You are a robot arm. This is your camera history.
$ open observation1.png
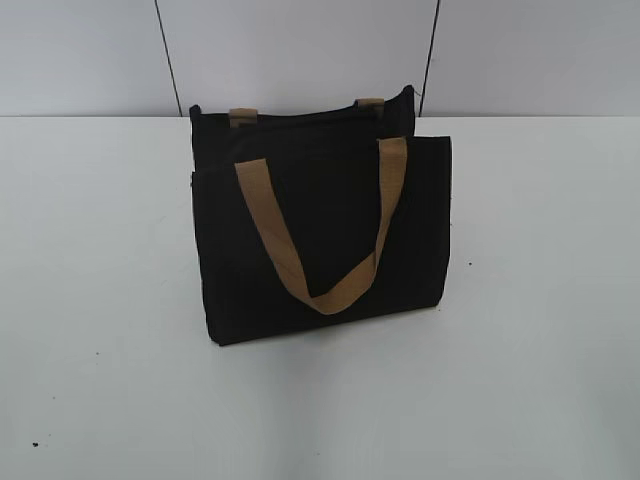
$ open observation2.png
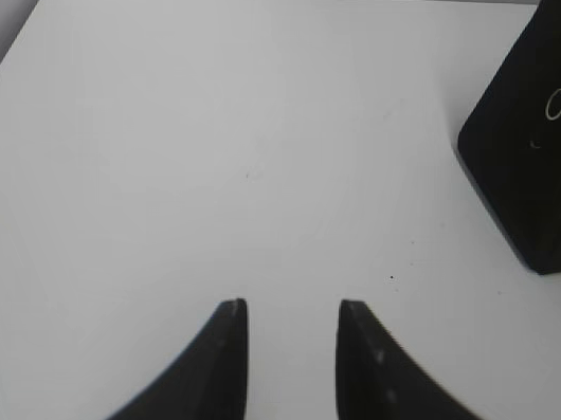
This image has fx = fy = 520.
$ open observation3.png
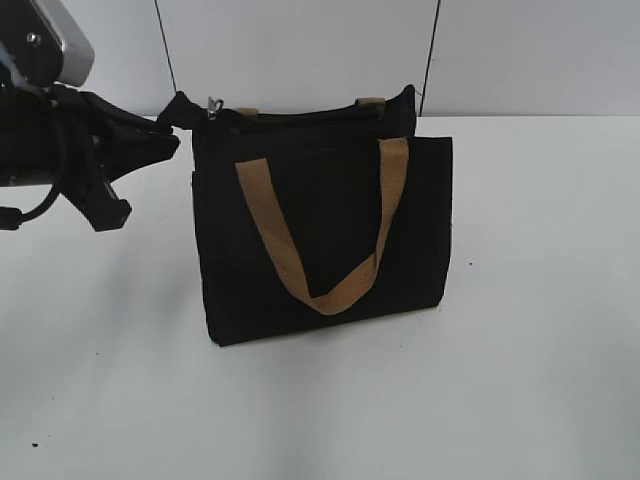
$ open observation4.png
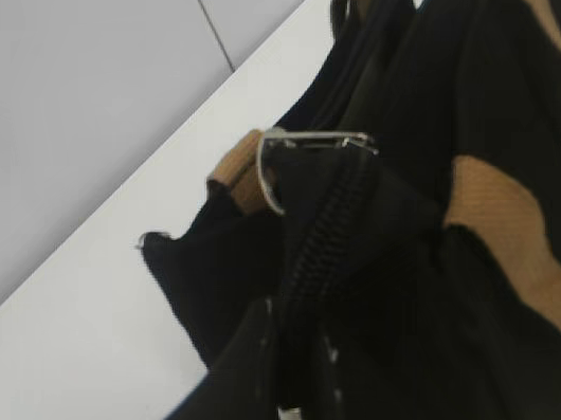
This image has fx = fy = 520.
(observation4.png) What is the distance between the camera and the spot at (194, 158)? The depth is 57.0 centimeters.
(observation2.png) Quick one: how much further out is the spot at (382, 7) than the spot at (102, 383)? Around 31.5 centimeters deeper.
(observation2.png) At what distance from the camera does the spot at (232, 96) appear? About 48.1 centimeters.
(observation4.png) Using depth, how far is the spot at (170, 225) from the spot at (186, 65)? It's about 22.2 centimeters.
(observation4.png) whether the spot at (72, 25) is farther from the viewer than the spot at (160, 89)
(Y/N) N
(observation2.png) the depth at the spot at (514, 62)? Maybe 36.1 centimeters.
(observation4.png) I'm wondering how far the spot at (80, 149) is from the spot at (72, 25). About 12.6 centimeters.
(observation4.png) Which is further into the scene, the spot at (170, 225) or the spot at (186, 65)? The spot at (186, 65) is the more distant one.
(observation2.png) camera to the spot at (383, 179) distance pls 42.0 centimeters.
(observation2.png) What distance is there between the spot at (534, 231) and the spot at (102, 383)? roughly 29.4 centimeters
